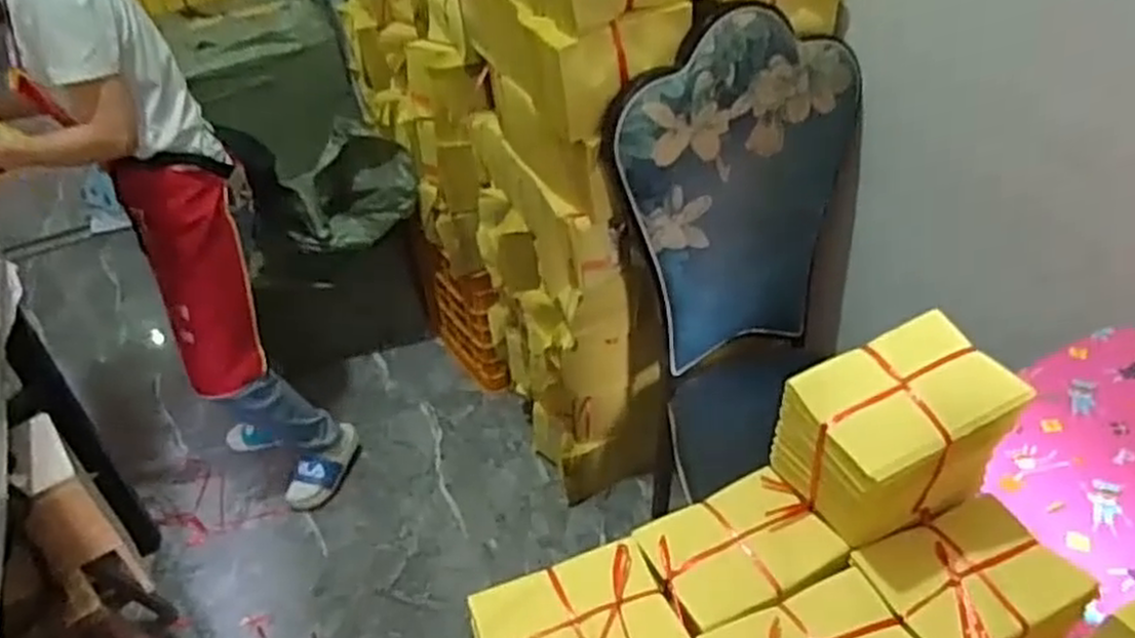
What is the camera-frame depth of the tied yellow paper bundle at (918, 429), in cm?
71.8
